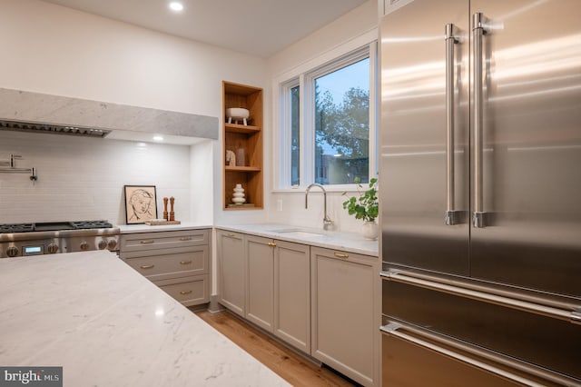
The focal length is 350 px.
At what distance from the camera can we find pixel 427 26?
66.1 inches

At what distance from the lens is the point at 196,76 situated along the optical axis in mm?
3744

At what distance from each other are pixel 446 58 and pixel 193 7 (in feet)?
7.59

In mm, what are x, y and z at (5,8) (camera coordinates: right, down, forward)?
(-2272, -1475, 2830)

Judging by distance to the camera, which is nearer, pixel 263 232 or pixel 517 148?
pixel 517 148

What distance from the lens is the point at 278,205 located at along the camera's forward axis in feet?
13.3

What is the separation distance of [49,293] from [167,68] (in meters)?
2.99

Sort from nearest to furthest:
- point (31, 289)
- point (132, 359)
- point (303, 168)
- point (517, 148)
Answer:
point (132, 359) → point (31, 289) → point (517, 148) → point (303, 168)

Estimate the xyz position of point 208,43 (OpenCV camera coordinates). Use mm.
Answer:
(-877, -1603, 3783)

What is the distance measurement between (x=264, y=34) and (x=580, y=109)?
2976mm

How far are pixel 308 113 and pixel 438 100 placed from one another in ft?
7.12

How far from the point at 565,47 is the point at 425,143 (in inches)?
24.0

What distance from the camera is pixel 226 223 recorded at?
3.86m

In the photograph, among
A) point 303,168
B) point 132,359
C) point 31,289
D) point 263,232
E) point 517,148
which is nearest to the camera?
point 132,359

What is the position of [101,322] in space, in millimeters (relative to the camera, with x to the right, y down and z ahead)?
(-447, 305, 836)

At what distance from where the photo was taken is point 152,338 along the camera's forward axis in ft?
2.45

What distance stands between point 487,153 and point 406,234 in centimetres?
53

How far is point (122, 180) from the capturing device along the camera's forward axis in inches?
145

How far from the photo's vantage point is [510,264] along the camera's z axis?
138cm

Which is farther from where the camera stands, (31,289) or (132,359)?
(31,289)

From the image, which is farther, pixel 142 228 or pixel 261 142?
pixel 261 142

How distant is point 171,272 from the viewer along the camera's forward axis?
3475mm

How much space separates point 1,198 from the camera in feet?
10.1
